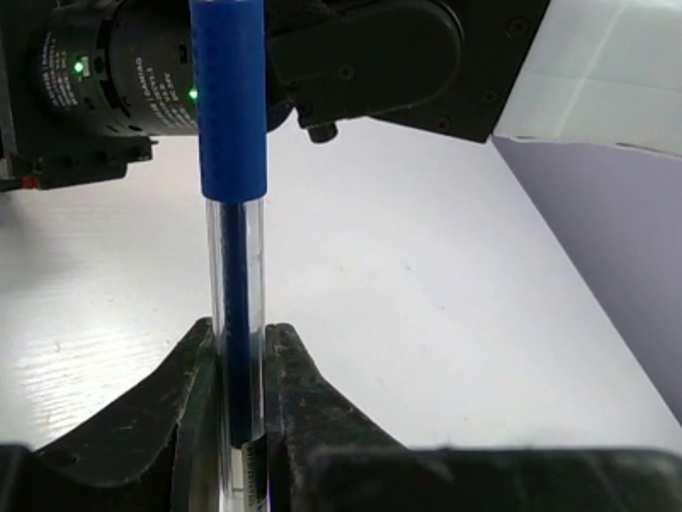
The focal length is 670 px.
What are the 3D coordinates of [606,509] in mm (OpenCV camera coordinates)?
(13, 12, 34)

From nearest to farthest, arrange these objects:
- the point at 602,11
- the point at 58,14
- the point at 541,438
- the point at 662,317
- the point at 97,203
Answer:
the point at 602,11 < the point at 58,14 < the point at 97,203 < the point at 541,438 < the point at 662,317

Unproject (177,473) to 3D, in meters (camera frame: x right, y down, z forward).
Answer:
(-0.020, 0.027, 0.079)

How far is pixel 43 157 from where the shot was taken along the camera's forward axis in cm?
27.6

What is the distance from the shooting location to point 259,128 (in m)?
0.096

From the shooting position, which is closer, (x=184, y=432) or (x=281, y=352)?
(x=184, y=432)

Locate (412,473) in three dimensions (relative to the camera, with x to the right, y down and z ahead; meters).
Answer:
(0.004, 0.011, 0.034)

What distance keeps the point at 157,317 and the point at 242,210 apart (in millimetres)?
289

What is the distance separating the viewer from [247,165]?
0.097m

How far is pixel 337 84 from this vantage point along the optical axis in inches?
7.91

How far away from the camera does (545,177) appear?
2.860 feet

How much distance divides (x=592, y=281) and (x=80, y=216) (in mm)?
651

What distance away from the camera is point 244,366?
0.114 meters

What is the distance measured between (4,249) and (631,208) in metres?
0.699

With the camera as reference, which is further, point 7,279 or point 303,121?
point 7,279

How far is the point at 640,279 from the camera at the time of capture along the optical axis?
2.636 feet

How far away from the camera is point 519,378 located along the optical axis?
1.900 ft

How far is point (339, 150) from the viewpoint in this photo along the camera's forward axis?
0.602 metres

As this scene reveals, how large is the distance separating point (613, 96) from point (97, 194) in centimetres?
29.3

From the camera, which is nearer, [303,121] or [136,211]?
[303,121]

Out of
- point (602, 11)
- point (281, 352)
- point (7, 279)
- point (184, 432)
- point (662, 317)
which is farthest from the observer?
point (662, 317)

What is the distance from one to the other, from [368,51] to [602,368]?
581mm

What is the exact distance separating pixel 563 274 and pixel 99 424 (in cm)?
72.6
